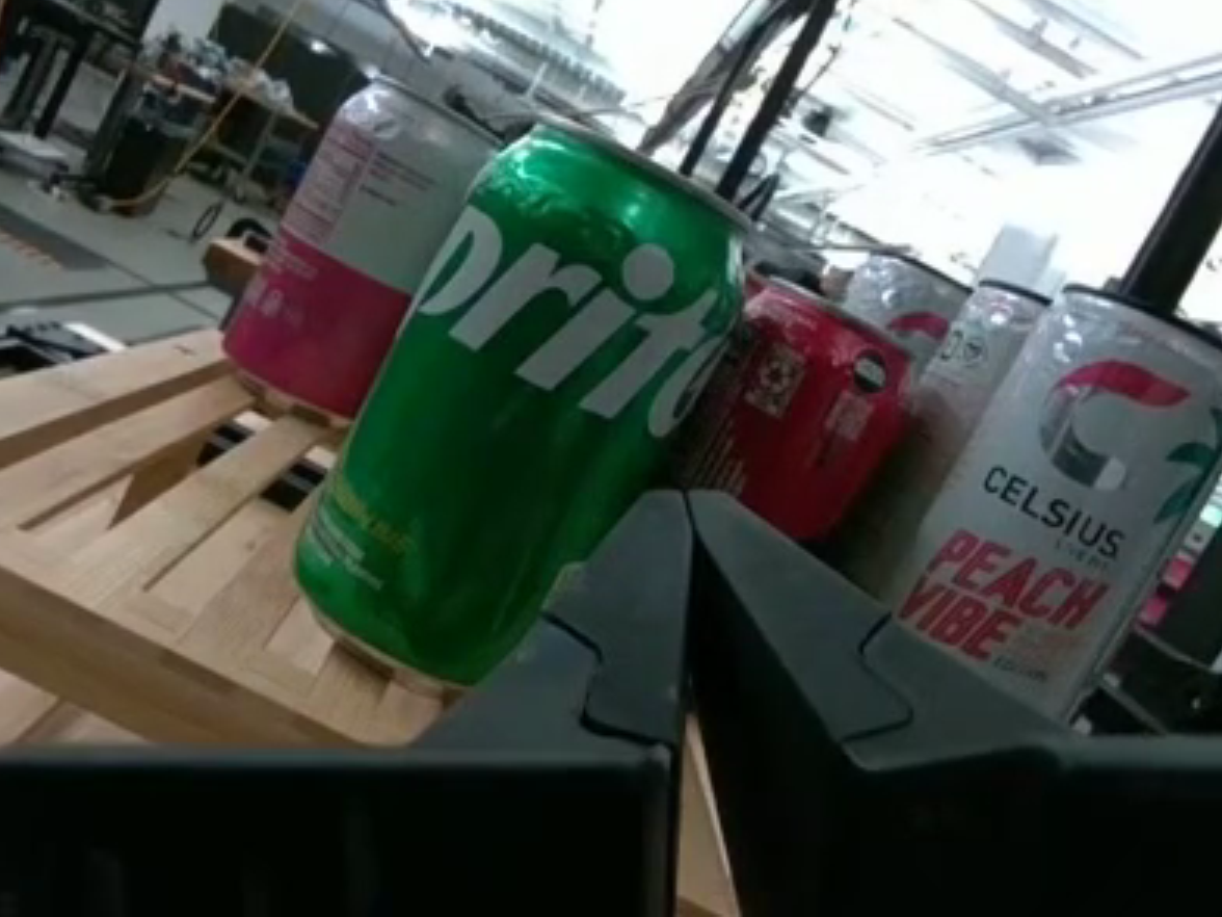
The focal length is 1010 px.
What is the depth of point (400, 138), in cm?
35.7
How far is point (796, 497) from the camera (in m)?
0.305
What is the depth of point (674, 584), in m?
0.081
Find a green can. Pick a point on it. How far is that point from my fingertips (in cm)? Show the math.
Where the fingertips would meet: pixel (692, 540), depth ~ 11.0 cm
Green can: pixel (512, 403), depth ~ 20.5 cm
Forward = object depth - fingertip depth = 20.5 - 11.0 = 9.5 cm
Right of the fingertips ~ -2.8 cm
Down from the fingertips ~ -1.1 cm
Straight-line distance = sqrt(forward**2 + right**2 + down**2) = sqrt(9.5**2 + (-2.8)**2 + (-1.1)**2) = 10.0 cm
